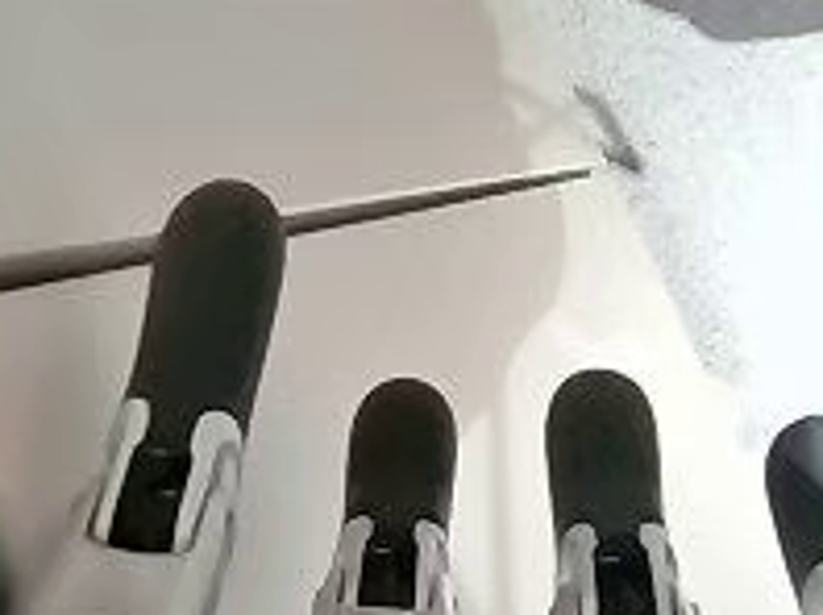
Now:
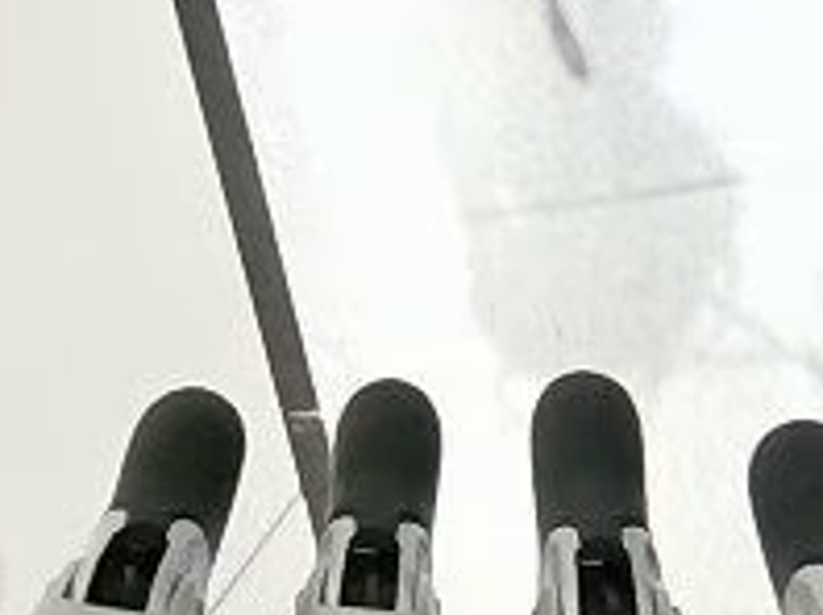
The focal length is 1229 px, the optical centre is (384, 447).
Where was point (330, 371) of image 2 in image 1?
out of view
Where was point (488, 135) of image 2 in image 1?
out of view
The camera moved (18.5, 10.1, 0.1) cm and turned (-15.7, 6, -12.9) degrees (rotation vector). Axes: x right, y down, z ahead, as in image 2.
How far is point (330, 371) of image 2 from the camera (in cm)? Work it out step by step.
In image 1: out of view, so can't triangulate
Estimated depth ≈ 64.7 cm
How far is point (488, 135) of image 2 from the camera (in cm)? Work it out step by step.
In image 1: out of view, so can't triangulate
Estimated depth ≈ 58.0 cm
